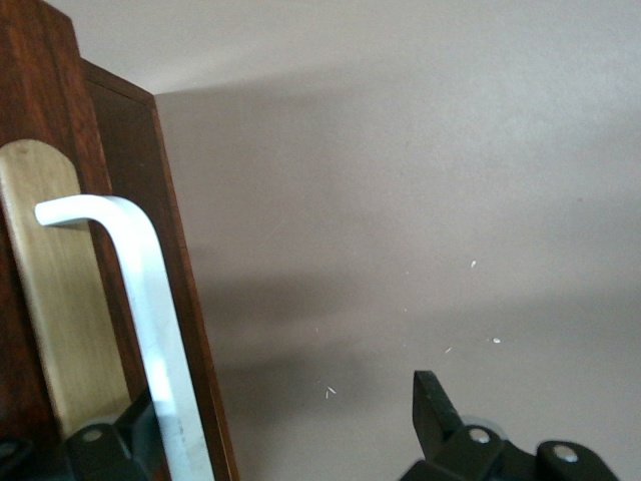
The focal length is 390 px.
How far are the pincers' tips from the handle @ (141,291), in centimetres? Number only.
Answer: 8.1
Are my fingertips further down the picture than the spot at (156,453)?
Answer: no
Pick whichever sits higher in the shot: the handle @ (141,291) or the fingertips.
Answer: the handle @ (141,291)
